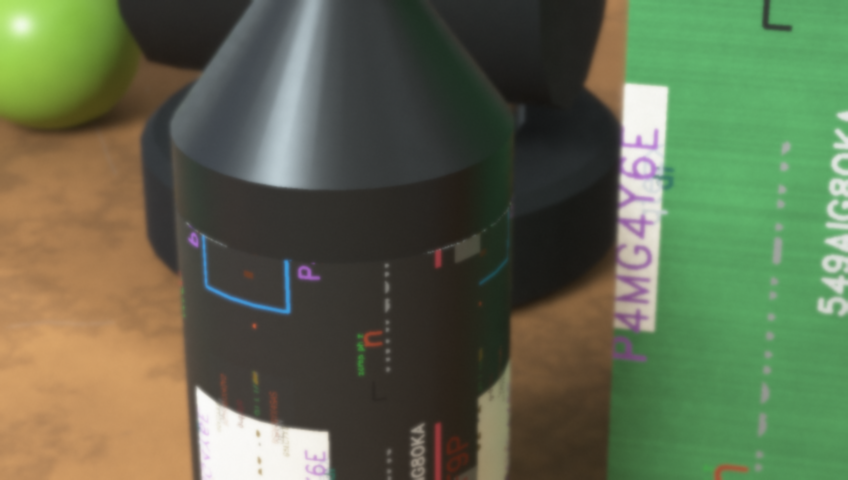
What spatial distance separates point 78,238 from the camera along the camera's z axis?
1.903ft

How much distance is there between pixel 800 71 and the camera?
383 mm

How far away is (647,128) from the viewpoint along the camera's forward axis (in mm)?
396

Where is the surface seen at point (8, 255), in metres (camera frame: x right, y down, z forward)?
(-0.123, 0.005, 0.570)

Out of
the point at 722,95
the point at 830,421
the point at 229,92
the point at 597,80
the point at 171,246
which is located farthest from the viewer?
the point at 597,80

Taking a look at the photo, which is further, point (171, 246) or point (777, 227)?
point (171, 246)

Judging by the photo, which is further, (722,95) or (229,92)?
(722,95)

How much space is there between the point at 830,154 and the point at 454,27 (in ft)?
0.452

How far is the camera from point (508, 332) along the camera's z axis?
39.6cm

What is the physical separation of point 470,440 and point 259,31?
3.67 inches

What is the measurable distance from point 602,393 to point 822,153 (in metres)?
0.125

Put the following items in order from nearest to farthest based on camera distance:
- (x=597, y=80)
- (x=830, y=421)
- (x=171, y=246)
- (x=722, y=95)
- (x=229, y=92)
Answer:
1. (x=229, y=92)
2. (x=722, y=95)
3. (x=830, y=421)
4. (x=171, y=246)
5. (x=597, y=80)

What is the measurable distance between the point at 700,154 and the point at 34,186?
0.285 metres

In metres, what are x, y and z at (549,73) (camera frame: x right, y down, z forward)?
(0.033, -0.044, 0.510)

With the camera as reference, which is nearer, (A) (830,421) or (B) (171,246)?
(A) (830,421)

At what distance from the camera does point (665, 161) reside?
1.306ft

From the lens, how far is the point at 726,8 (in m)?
0.381

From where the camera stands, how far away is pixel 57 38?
2.048 feet

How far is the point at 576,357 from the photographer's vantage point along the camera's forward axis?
1.681 ft

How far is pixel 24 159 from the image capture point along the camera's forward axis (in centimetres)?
63.5

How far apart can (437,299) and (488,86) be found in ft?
0.145

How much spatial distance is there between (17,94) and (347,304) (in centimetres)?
29.9

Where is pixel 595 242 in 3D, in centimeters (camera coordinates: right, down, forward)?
(4.9, 0.1, 55.0)
